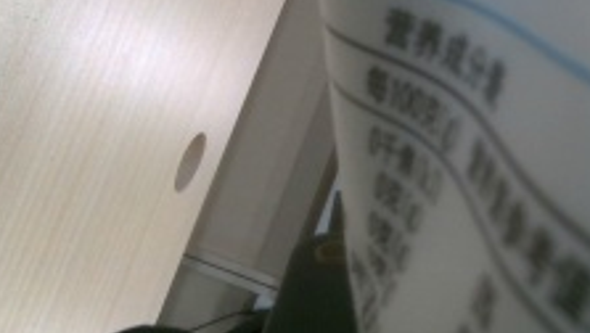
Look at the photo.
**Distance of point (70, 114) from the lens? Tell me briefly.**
Looks like 27.1 cm.

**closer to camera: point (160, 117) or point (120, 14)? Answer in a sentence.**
Point (120, 14) is in front.

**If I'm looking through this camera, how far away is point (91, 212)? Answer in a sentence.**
The camera is 32.6 cm from point (91, 212).

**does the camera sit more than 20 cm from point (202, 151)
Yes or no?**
Yes.

